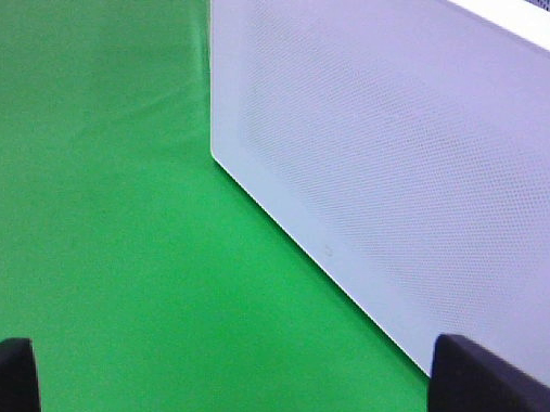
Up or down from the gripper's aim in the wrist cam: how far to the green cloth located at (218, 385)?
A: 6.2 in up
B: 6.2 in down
B
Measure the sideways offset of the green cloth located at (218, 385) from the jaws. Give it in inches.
0.4 in to the left.
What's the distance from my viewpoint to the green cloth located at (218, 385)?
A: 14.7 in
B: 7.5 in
A
